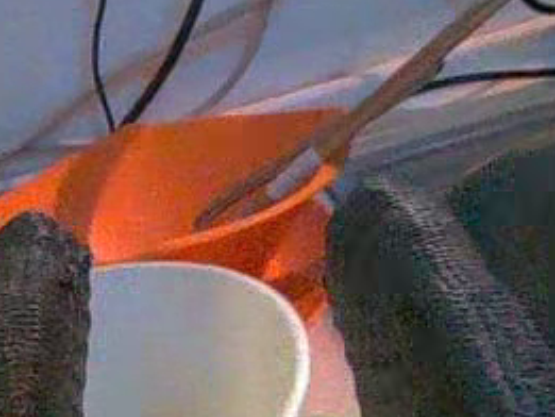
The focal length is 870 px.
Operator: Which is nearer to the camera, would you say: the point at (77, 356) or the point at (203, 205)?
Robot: The point at (77, 356)
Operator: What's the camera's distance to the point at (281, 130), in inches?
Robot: 17.9 inches
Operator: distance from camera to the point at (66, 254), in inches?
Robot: 3.5 inches
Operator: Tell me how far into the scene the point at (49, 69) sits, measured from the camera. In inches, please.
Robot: 21.1 inches
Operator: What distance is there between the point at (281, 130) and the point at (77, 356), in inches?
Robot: 14.8 inches
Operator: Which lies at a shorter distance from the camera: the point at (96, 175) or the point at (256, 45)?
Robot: The point at (96, 175)
